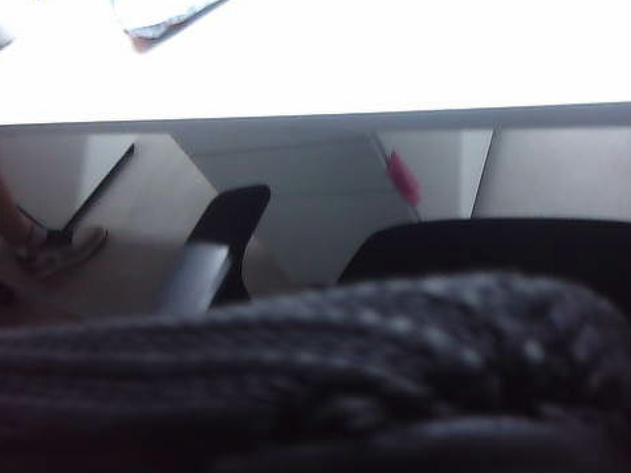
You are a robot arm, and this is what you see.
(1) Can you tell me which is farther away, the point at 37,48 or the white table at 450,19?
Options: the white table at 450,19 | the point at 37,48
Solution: the point at 37,48
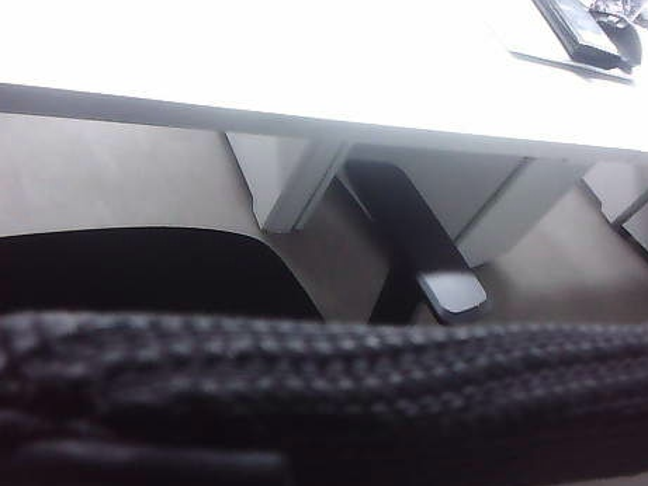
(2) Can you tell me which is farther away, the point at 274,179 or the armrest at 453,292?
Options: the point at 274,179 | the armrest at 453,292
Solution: the point at 274,179
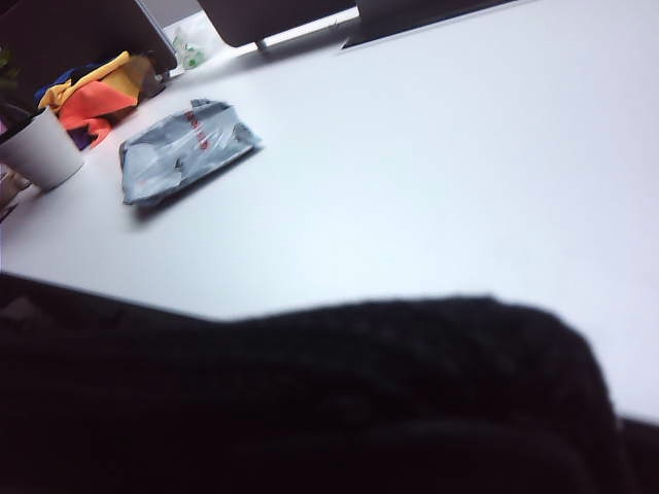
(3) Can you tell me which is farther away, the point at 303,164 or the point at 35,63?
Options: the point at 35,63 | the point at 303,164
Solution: the point at 35,63
